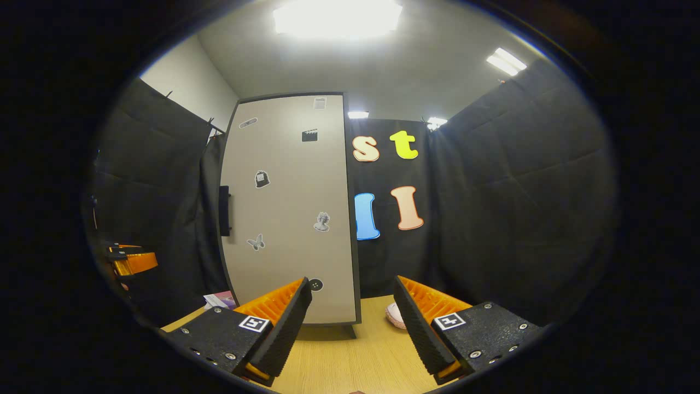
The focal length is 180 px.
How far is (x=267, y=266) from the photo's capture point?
332mm

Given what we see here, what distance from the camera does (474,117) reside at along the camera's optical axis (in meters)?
0.756

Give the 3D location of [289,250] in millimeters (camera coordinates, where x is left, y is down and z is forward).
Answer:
(132, 120, 347)

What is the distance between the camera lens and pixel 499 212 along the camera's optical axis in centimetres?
64.2

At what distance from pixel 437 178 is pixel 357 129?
0.695 metres

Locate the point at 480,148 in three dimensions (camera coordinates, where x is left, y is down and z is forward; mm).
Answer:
(-740, -344, 751)

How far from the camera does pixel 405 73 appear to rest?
157.9 centimetres

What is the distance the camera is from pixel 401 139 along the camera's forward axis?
1198mm

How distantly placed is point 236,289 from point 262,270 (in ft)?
0.338

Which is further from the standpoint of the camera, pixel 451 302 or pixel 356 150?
pixel 356 150

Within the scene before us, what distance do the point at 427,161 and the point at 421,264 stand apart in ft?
2.615

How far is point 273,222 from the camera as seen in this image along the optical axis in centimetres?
34.9

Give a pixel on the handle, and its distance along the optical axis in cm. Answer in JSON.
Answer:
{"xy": [224, 203], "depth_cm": 32.5}

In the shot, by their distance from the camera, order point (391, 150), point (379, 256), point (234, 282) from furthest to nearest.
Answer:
point (391, 150) > point (379, 256) > point (234, 282)

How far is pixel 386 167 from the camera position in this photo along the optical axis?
111.3 centimetres

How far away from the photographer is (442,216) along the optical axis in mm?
991

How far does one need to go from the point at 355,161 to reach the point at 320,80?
1.736m

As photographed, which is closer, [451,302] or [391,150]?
[451,302]
